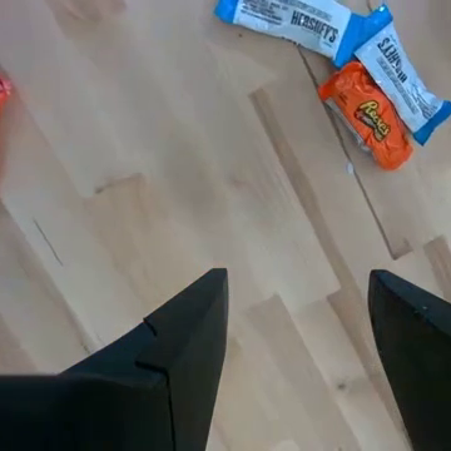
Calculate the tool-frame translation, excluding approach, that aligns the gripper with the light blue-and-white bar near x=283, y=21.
Left by 0.1in / up by 3.3in.
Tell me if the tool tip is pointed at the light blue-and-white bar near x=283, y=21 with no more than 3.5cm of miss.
No.
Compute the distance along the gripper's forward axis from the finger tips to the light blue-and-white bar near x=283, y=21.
7.3in.
